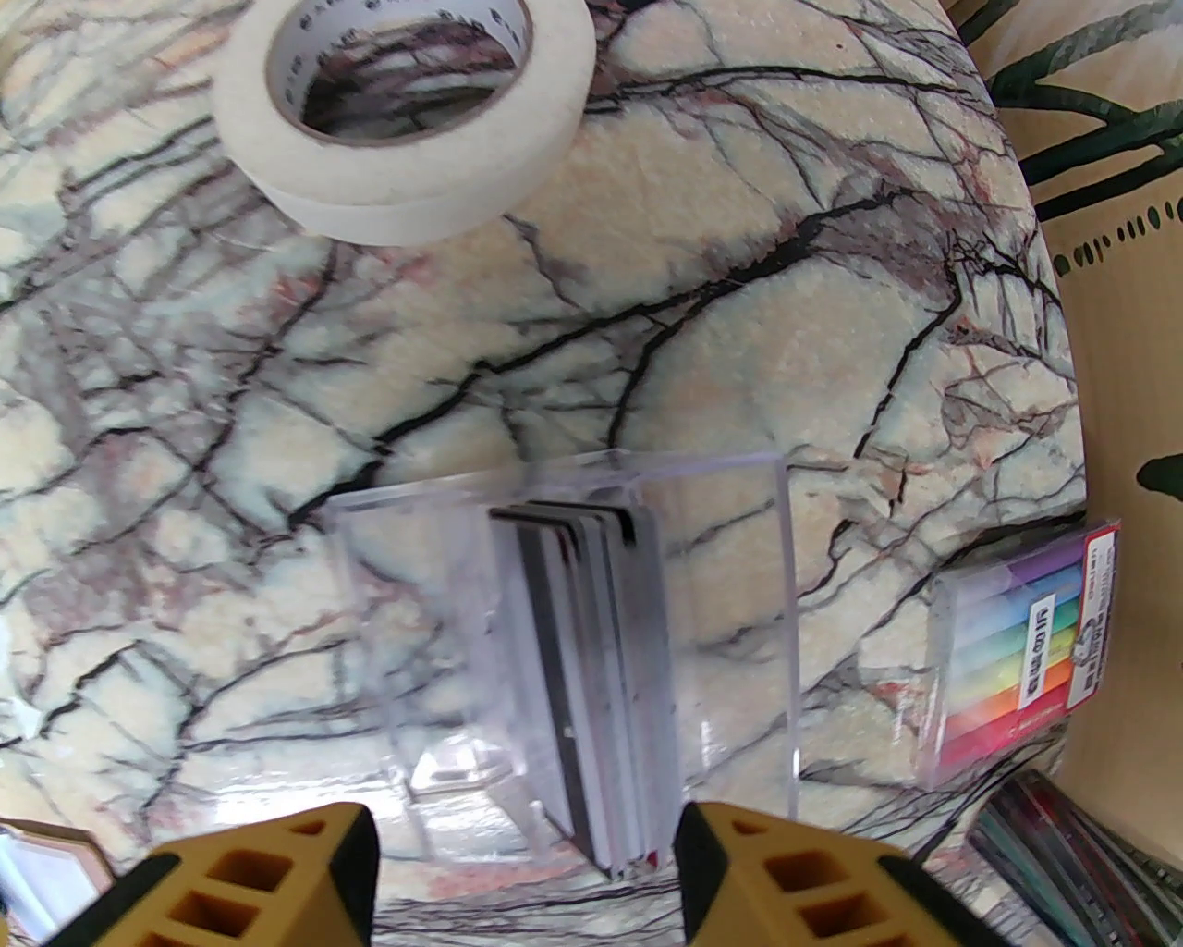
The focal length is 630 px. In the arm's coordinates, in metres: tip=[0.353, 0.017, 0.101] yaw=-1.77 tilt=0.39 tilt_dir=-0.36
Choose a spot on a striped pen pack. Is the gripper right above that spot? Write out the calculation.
Striped pen pack: pixel (1018, 647)
Where the gripper would land: (530, 677)
Error right in the picture ≈ 0.207 m
Error up in the picture ≈ -0.033 m, after correcting for the viewing angle (in raw pixels, the point is above the landing spot)
Picture right, in the arm's axes = (cos(yaw), sin(yaw)) = (cos(-1.77), sin(-1.77)) = (-0.198, -0.980)
Picture up, in the arm's axes = (-sin(yaw), cos(yaw)) = (0.980, -0.198)
Move = error right × picture right + error up × picture up = 0.207 × (-0.198, -0.980) + (-0.033) × (0.980, -0.198) = (-0.073, -0.196) m
Target = tip + move = (0.353, 0.017) + (-0.073, -0.196) = (0.280, -0.179) m
Length of the move = √((-0.073)² + (-0.196)²) = 0.209 m
Lined up (within 0.02 m)? 0.209 ≥ 0.02, so no
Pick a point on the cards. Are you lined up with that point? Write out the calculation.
Cards: pixel (591, 666)
Where the gripper would land: (530, 677)
Error right in the picture ≈ 0.012 m
Error up in the picture ≈ 0.007 m
Picture right, in the arm's axes = (cos(yaw), sin(yaw)) = (cos(-1.77), sin(-1.77)) = (-0.198, -0.980)
Picture up, in the arm's axes = (-sin(yaw), cos(yaw)) = (0.980, -0.198)
Move = error right × picture right + error up × picture up = 0.012 × (-0.198, -0.980) + 0.007 × (0.980, -0.198) = (0.004, -0.013) m
Target = tip + move = (0.353, 0.017) + (0.004, -0.013) = (0.357, 0.004) m
Length of the move = √(0.004² + (-0.013)²) = 0.014 m
Lined up (within 0.02 m)? 0.014 < 0.02, so yes
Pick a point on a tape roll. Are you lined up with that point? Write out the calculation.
Tape roll: pixel (407, 184)
Where the gripper would land: (530, 677)
Error right in the picture ≈ -0.029 m
Error up in the picture ≈ 0.120 m
Picture right, in the arm's axes = (cos(yaw), sin(yaw)) = (cos(-1.77), sin(-1.77)) = (-0.198, -0.980)
Picture up, in the arm's axes = (-sin(yaw), cos(yaw)) = (0.980, -0.198)
Move = error right × picture right + error up × picture up = -0.029 × (-0.198, -0.980) + 0.120 × (0.980, -0.198) = (0.123, 0.005) m
Target = tip + move = (0.353, 0.017) + (0.123, 0.005) = (0.476, 0.022) m
Length of the move = √(0.123² + 0.005²) = 0.123 m
Lined up (within 0.02 m)? 0.123 ≥ 0.02, so no
